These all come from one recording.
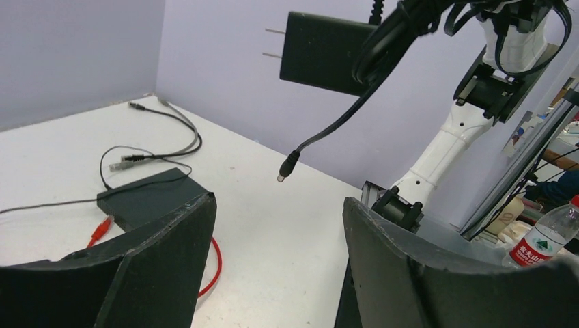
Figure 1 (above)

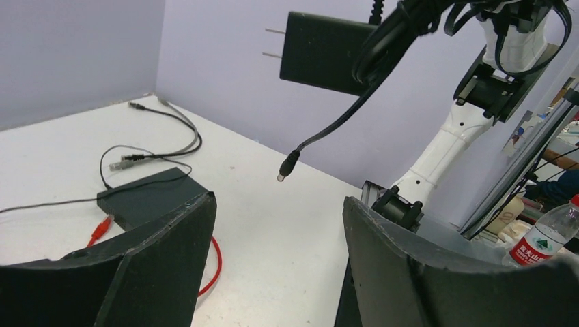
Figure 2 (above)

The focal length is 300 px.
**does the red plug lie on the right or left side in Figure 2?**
left

